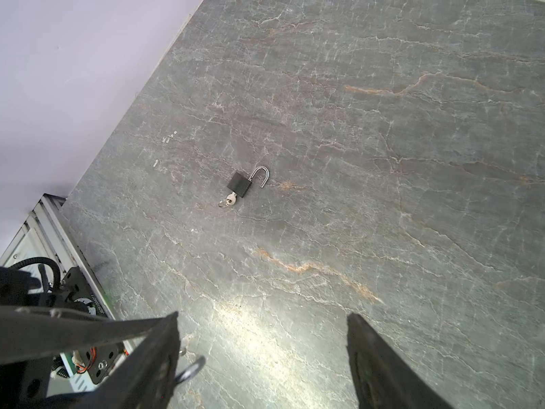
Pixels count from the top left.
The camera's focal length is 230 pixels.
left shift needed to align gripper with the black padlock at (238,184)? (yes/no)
Yes
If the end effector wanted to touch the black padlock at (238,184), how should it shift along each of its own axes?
1.3 inches to the left, 2.4 inches down and 10.8 inches forward
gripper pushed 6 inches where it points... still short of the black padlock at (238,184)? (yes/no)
Yes
